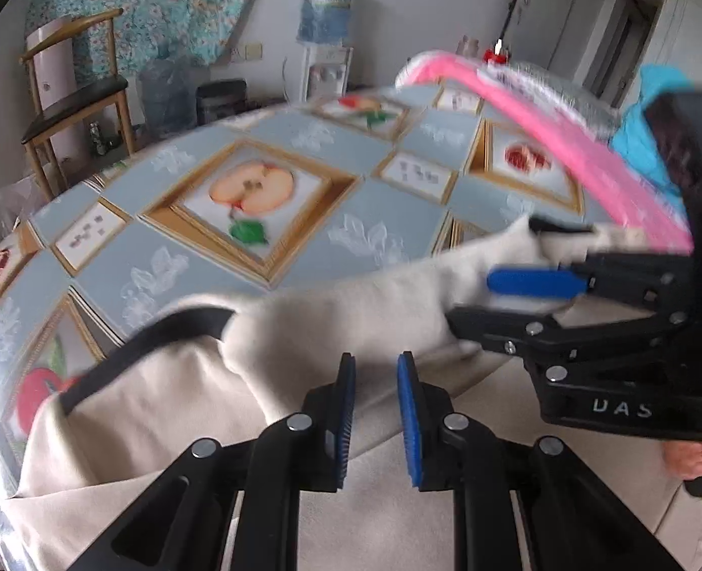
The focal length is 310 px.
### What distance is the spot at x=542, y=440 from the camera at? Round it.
6 cm

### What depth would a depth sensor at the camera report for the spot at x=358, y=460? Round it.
10 cm

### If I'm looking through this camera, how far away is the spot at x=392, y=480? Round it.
10 cm

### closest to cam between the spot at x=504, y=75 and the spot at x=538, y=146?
the spot at x=538, y=146

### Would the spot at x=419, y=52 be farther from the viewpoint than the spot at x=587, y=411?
yes

